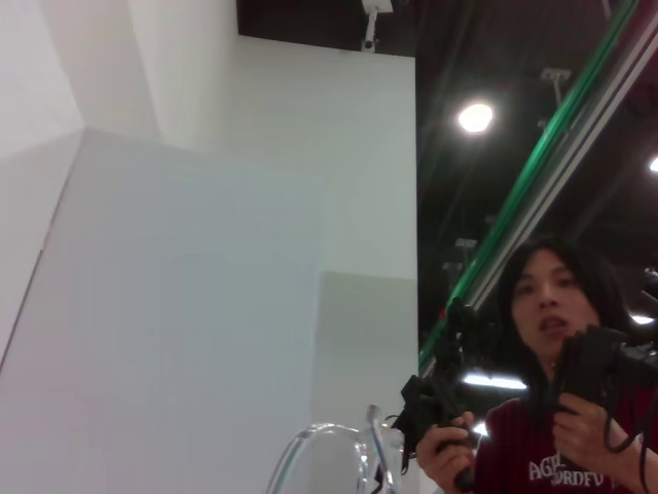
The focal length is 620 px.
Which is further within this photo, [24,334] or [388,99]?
[388,99]

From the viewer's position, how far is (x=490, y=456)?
1.098m

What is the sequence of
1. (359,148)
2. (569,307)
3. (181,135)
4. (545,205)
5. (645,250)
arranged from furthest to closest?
(645,250) → (545,205) → (359,148) → (181,135) → (569,307)

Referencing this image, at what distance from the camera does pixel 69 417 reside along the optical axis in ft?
2.518

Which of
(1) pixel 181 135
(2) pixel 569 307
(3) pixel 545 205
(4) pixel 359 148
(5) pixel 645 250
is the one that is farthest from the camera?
(5) pixel 645 250

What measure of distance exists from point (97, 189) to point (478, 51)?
3.357 metres

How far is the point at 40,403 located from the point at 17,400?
26 mm

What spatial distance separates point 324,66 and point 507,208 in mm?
1933

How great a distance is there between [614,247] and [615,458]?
4553 mm

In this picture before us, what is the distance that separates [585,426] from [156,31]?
123.9 cm

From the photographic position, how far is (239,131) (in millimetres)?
2459

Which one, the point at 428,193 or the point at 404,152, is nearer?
the point at 404,152

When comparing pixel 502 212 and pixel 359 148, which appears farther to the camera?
pixel 502 212

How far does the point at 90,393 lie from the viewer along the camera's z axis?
2.588ft

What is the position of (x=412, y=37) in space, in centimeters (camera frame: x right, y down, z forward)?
(40.3, -94.5, 280.9)

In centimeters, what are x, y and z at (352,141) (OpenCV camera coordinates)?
(12.1, -43.9, 254.2)

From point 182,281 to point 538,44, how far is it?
342.1 cm

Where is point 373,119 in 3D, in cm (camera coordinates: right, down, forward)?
(21.5, -54.3, 262.6)

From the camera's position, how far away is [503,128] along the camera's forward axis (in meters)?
4.272

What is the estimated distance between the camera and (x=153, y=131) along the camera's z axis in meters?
1.527

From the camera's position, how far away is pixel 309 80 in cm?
267.8

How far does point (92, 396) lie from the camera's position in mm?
787

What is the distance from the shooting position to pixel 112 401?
2.591 feet
